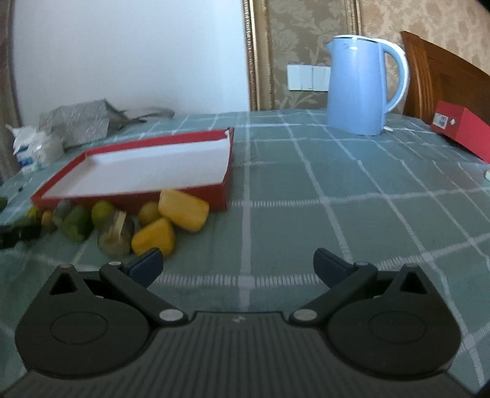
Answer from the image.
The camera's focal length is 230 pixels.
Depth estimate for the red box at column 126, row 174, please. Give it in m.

0.349 meters

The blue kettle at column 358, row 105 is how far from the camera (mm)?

431 millimeters

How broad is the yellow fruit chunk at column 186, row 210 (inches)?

1.2 inches

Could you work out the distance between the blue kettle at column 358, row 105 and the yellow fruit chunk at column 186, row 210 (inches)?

17.3 inches

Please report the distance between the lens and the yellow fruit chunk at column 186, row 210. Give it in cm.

21.1 centimeters

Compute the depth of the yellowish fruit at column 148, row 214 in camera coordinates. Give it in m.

0.219 meters

